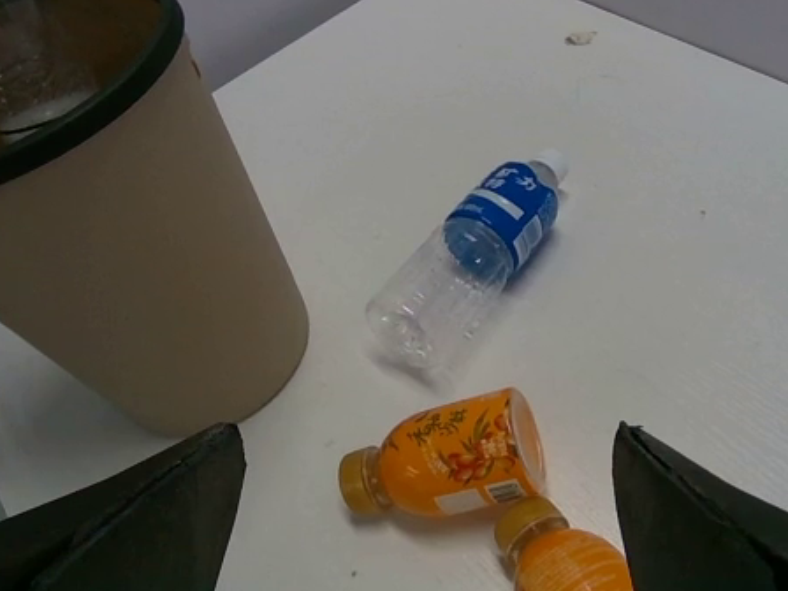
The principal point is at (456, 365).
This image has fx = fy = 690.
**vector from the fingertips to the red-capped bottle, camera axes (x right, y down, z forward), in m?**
(-0.233, -0.180, 0.231)

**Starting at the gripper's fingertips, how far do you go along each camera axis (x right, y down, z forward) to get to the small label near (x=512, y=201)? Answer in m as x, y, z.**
(0.046, -0.133, 0.340)

